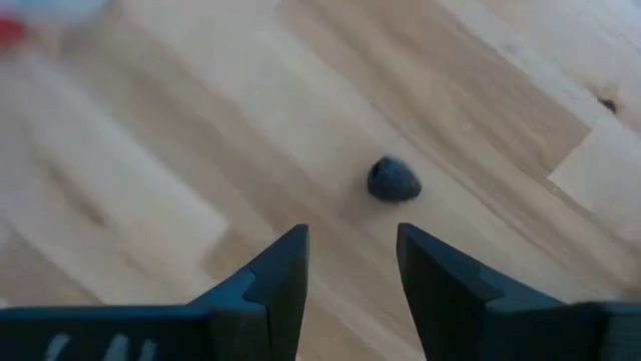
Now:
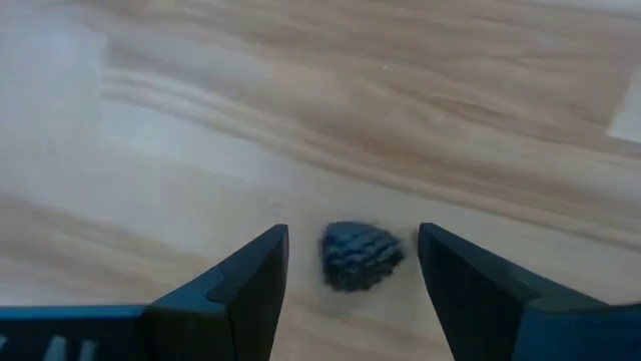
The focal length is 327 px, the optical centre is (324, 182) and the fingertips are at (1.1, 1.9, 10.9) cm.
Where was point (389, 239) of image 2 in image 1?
[413, 178]
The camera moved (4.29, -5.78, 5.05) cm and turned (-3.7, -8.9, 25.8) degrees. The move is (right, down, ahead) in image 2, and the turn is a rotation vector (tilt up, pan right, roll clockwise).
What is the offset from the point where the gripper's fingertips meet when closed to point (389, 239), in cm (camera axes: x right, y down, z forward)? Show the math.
Same point in image 1: (413, 178)
Lens distortion: small
Corrected for the turn = (413, 178) rotated by (3.7, 8.9, -25.8) degrees = (453, 104)
Shift in y = 104 - 239 = -135 px
Pixels from centre = 104 - 182 = -78 px
Depth = (focal length × move down - pixels from centre × move ahead) / shift = (327 × (-5.78) - (-78) × 5.05) / (-135) = (-1890.06 - (-393.9)) / (-135) = -1496.16 / (-135) = 11.1 cm
Right of the camera = (x - centre x) × depth / focal length = (389 - 324) × 11.1 / 327 = 2.2 cm
Down from the camera = (y - centre y) × depth / focal length = (239 - 182) × 11.1 / 327 = 1.9 cm
From the fingertips = (right, down, depth) - fingertips = (2.2, 1.9, 11.1) - (1.1, 1.9, 10.9) = (1.1, 0.0, 0.2) cm
Between the fingers? yes
